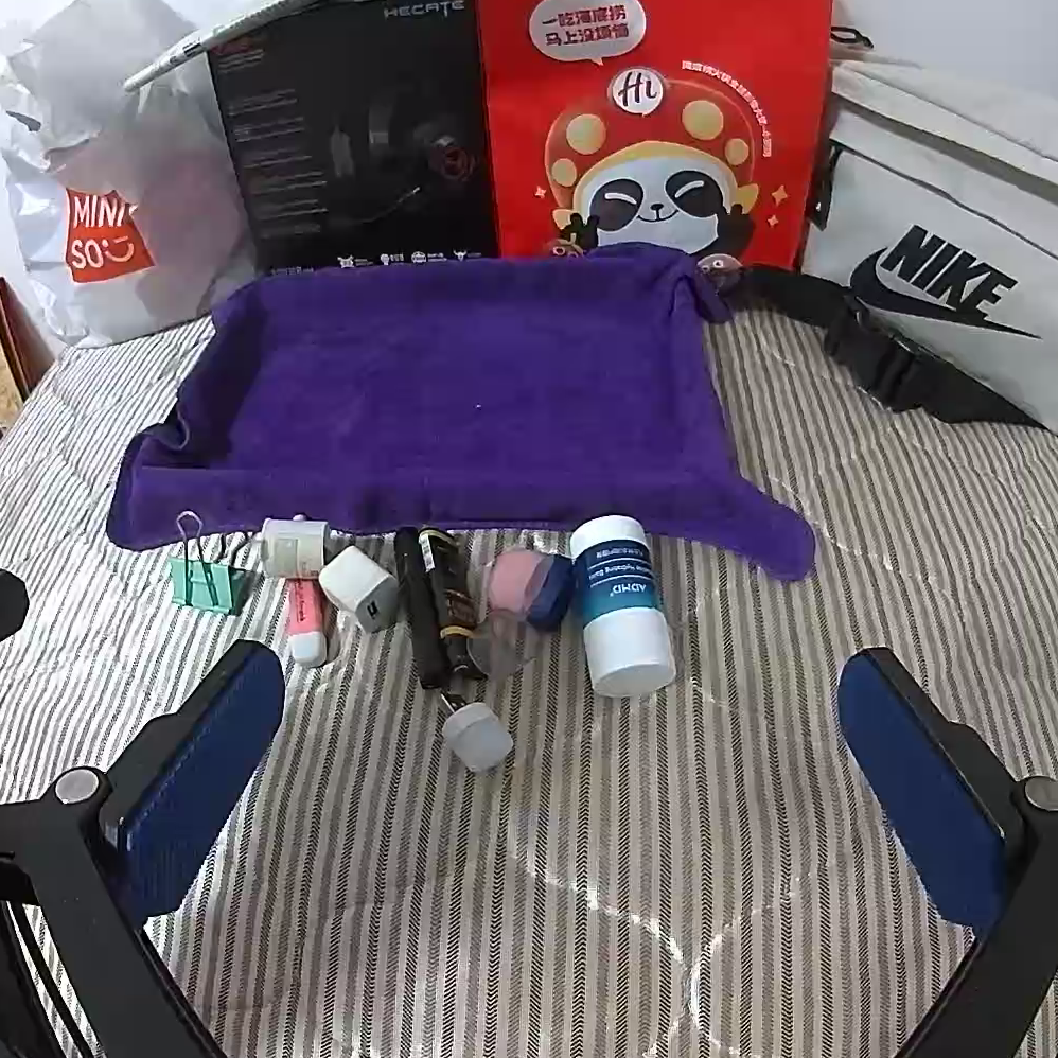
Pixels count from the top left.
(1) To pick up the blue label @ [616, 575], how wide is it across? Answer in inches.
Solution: I'd estimate 1.3 in.
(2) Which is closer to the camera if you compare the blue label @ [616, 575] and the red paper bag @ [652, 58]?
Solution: The blue label is the nearer one.
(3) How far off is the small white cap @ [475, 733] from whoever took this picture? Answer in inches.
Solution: Somewhere near 9.5 in.
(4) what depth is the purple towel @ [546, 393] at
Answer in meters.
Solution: Somewhere near 0.399 m.
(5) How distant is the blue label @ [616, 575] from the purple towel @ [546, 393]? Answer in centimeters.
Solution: ~15.8 cm
